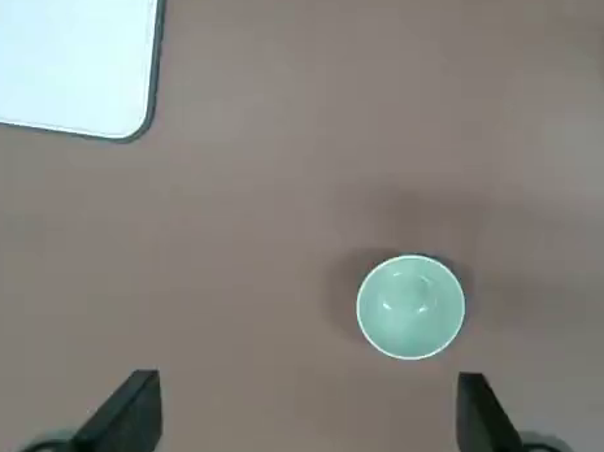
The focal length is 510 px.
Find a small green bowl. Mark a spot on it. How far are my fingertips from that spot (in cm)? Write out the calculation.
Where the fingertips would meet: at (312, 381), depth ≈ 15.6 cm
Small green bowl: at (411, 307), depth ≈ 59.8 cm
Ahead = object depth - fingertip depth = 59.8 - 15.6 = 44.2 cm
Right of the fingertips ≈ 9.4 cm
Down from the fingertips ≈ 5.6 cm
Straight-line distance = sqrt(ahead^2 + right^2 + down^2) = sqrt(44.2^2 + 9.4^2 + 5.6^2) = 45.5 cm
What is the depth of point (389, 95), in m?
0.58
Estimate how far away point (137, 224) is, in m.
0.61
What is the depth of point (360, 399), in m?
0.63
